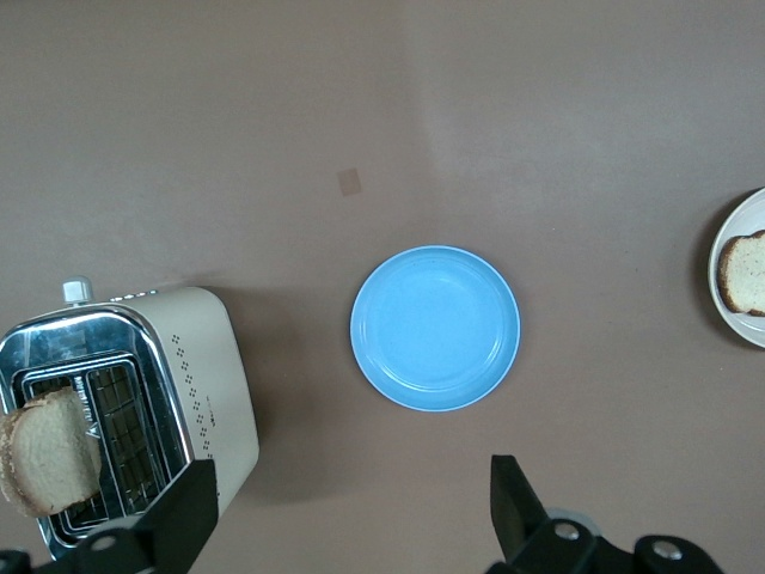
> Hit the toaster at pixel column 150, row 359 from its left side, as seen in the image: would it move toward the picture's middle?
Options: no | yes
yes
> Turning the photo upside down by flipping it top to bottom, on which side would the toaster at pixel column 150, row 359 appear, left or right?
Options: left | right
left
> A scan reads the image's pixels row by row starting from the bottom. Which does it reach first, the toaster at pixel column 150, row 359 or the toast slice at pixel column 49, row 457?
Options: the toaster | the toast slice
the toast slice
